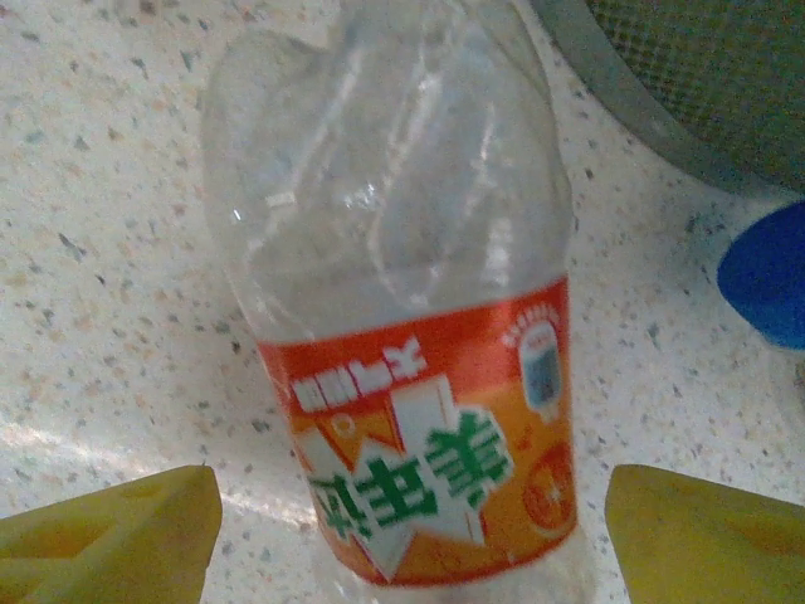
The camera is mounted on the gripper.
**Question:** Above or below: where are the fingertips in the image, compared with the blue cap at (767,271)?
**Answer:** below

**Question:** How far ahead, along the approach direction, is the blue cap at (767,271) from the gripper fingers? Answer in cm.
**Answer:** 3.3

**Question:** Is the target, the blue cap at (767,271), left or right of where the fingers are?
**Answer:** right

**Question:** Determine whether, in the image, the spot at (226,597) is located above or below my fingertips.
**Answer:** below

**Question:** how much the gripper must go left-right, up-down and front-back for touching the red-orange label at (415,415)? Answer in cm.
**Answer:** 0.0 right; 2.8 up; 1.3 back

